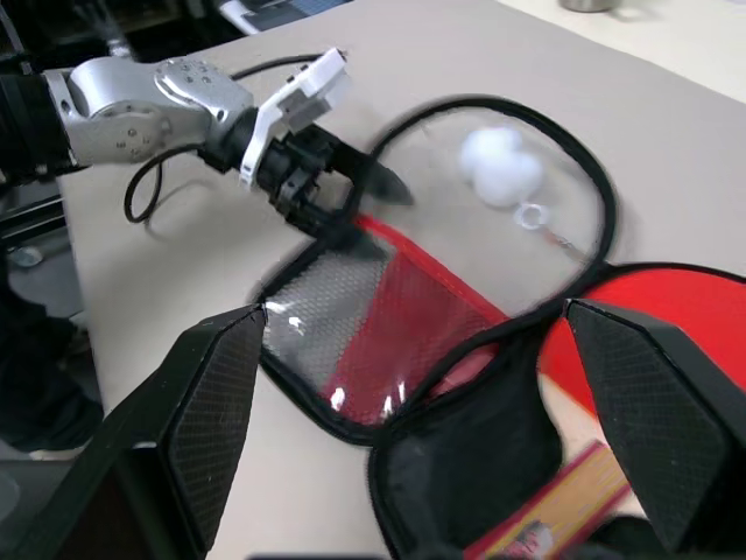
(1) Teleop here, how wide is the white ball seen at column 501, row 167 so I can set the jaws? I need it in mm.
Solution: I'd say 54 millimeters.
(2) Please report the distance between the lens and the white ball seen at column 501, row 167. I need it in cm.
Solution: 36 centimeters or so.
